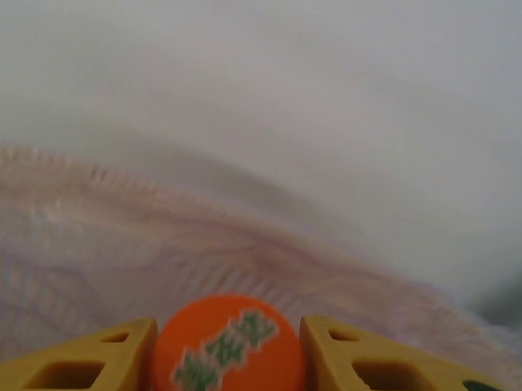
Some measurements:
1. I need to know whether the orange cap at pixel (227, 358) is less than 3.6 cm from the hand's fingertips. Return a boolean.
true
